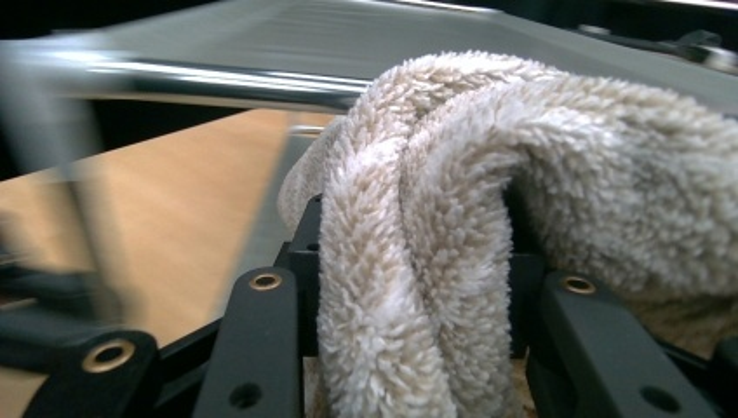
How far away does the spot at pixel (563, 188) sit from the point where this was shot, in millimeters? 69 millimeters.
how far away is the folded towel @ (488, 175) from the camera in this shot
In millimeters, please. 68 millimeters.
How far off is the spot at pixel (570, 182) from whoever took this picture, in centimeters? 6.7 centimeters.
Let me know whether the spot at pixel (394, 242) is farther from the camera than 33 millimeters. Yes.
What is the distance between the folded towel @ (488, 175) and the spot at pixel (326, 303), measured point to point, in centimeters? 3.8 centimeters.
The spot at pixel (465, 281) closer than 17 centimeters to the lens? Yes.
